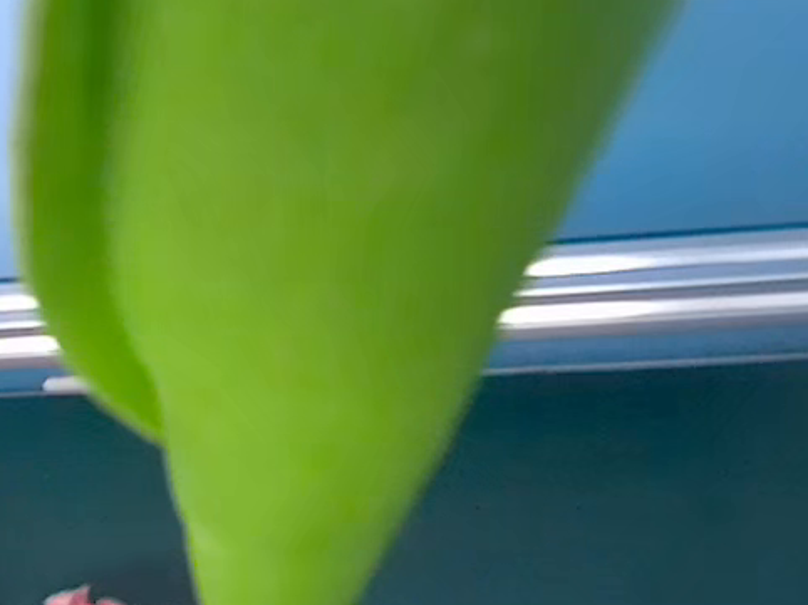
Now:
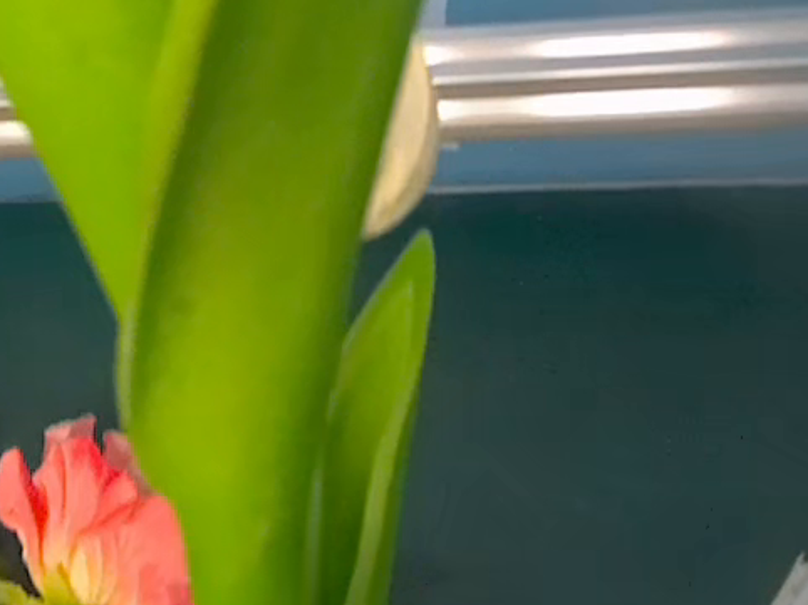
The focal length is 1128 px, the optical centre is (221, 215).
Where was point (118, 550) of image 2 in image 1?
out of view
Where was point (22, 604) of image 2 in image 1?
out of view
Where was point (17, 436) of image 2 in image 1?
out of view
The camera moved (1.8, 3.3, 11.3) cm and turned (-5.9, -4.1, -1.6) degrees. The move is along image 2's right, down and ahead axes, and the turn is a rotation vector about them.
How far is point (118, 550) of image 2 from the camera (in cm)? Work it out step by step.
Match in image 1: out of view, so can't triangulate
Depth ≈ 37.5 cm
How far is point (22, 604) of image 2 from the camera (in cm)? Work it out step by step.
Match in image 1: out of view, so can't triangulate
Depth ≈ 38.7 cm
